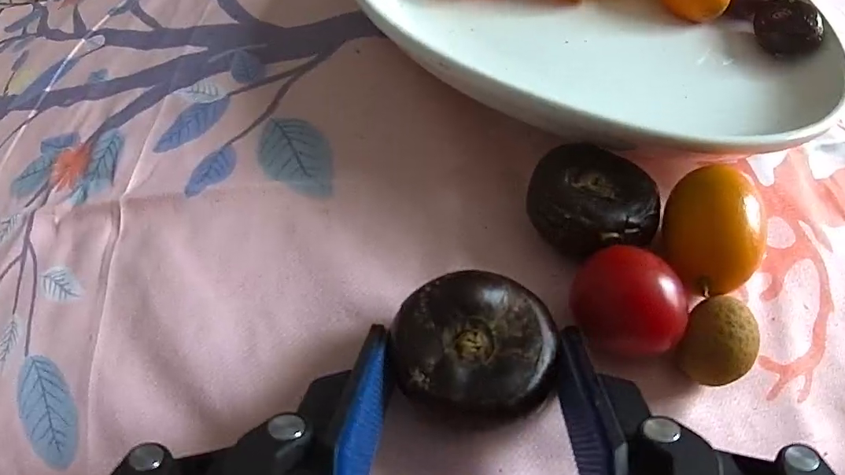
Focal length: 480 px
Prompt: The red tomato at (627, 299) would vanish from the frame earliest under a pan in which direction, right or left?
Response: left

Prompt: If a tool sweeps the dark brown round fruit at (588, 200) leftward in the camera image, does the dark brown round fruit at (588, 200) get closer to the tan round fruit at (718, 348)?
Response: no

Prompt: If a cursor moved straight across the picture from left to right, would it pass the dark brown round fruit at (588, 200) before the tan round fruit at (718, 348)?
Response: yes

Prompt: If the centre marker had to be moved to sit on the red tomato at (627, 299), should the marker go left or right?
Response: right

